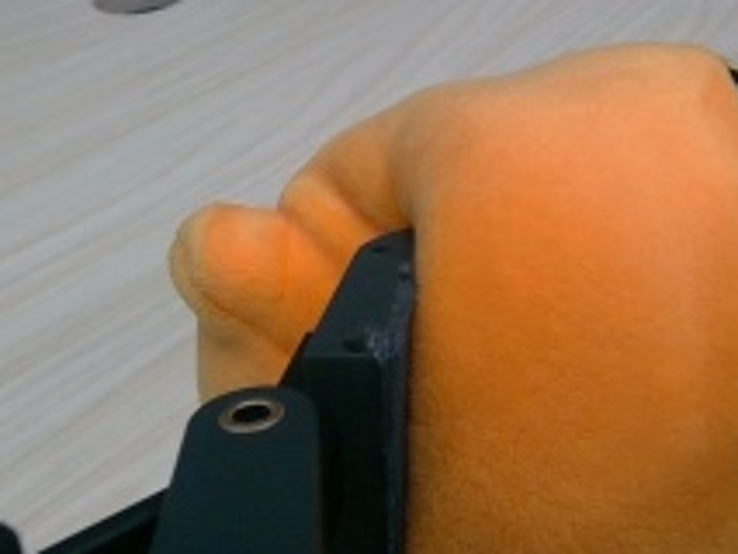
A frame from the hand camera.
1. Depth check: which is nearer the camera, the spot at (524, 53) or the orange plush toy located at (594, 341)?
the orange plush toy located at (594, 341)
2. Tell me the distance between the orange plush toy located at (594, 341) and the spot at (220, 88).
about 304 mm
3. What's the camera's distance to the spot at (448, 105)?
about 97 mm
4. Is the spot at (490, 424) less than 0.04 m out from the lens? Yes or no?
no
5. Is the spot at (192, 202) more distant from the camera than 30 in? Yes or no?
no
